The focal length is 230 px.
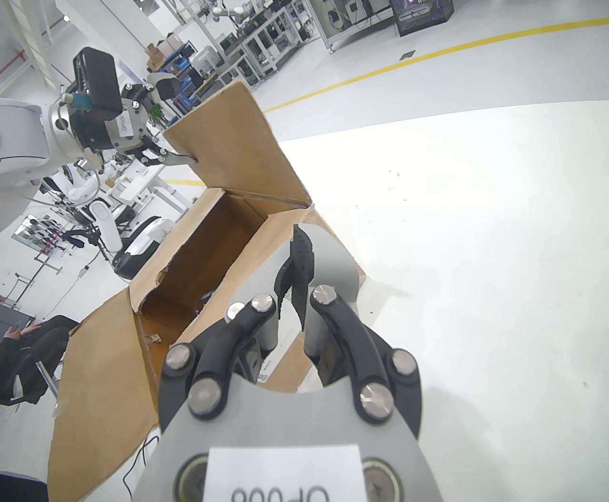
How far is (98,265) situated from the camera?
3196 mm

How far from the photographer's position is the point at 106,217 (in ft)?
5.997

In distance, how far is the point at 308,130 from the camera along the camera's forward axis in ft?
6.893

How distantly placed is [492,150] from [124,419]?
1.780ft

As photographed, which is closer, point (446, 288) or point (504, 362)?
point (504, 362)

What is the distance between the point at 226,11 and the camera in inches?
132.57

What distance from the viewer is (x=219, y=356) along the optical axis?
0.066 m

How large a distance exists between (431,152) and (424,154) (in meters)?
0.011

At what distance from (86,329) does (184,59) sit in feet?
17.000

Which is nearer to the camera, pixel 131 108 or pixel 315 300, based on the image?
pixel 315 300

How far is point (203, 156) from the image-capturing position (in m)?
0.333

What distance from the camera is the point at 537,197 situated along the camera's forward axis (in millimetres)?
251

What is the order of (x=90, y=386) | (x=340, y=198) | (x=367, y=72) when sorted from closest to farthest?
(x=90, y=386) < (x=340, y=198) < (x=367, y=72)

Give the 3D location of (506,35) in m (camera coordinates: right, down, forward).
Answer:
(1.407, -1.373, 1.311)

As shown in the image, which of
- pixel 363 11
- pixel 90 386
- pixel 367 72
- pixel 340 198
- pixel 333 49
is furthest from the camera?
pixel 333 49

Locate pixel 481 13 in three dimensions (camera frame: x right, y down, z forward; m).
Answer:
(1.508, -1.848, 1.600)

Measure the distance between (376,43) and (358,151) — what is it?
9.351 ft

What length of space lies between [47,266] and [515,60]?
6.552 meters

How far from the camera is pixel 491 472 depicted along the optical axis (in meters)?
0.161

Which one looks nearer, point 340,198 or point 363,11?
point 340,198

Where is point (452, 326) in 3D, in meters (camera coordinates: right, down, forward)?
(0.168, 0.091, 0.236)

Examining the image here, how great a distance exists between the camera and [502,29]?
1.363 meters

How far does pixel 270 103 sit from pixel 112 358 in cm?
367.4
